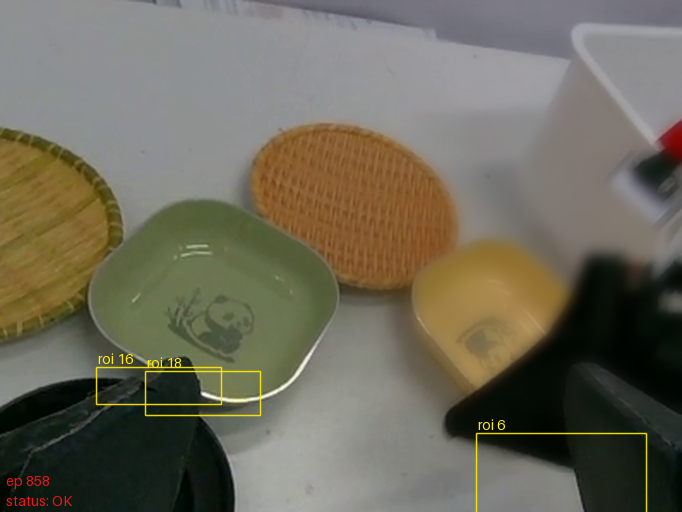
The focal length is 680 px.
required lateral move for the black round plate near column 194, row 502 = Left
